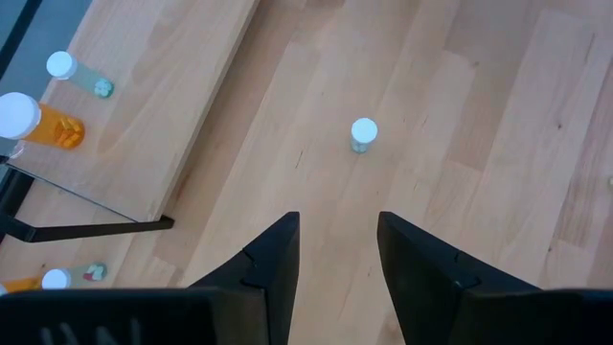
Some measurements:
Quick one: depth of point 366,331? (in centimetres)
35.1 cm.
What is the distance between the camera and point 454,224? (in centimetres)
36.0 cm.
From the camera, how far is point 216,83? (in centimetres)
35.8 cm.
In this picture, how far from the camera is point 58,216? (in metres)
0.397 m.
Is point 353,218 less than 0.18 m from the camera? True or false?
False.
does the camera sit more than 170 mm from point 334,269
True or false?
True.
